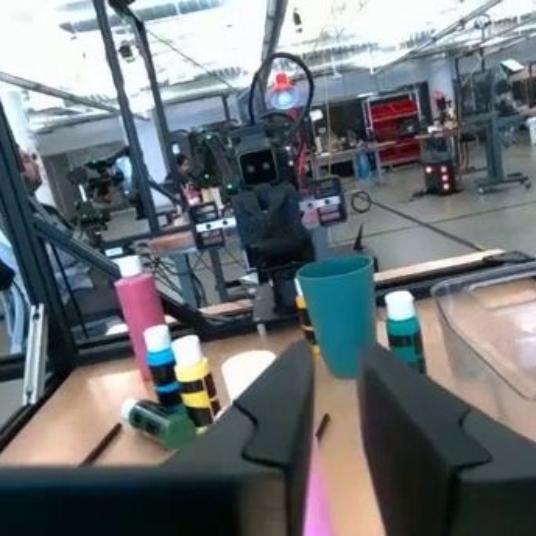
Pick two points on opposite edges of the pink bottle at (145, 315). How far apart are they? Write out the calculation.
Actual size ~ 4.7 cm
Opposite edges: (126, 322), (162, 311)
Apparent size = sqrt((162 - 126)**2 + (322 - 311)**2) = 38 px
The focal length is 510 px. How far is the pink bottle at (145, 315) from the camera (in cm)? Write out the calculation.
Distance = focal length * actual size / apparent size = 510 * 4.7 / 38 = 63.1 cm
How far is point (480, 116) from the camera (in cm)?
580.3
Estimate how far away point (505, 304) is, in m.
0.679
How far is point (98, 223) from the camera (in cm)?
211.5
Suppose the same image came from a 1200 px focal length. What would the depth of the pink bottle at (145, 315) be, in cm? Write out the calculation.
Distance = focal length * actual size / apparent size = 1200 * 4.7 / 38 = 148.4 cm
